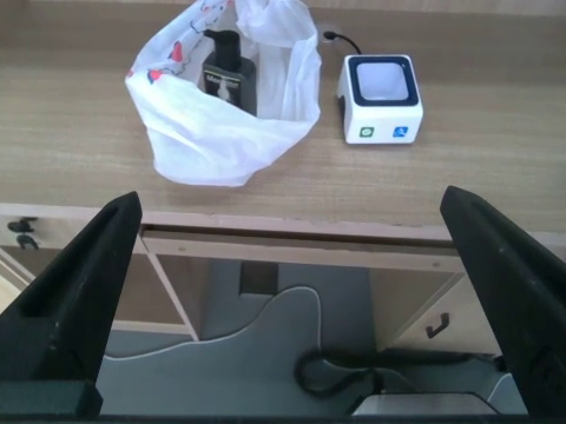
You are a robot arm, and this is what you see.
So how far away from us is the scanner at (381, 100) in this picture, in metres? 0.524 metres
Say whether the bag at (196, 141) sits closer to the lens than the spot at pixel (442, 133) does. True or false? true
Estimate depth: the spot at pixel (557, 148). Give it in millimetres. 573 millimetres
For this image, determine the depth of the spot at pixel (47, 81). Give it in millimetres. 597 millimetres
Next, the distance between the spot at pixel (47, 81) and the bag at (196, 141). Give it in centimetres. 33.7 centimetres
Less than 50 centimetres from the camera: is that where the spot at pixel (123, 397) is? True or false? false
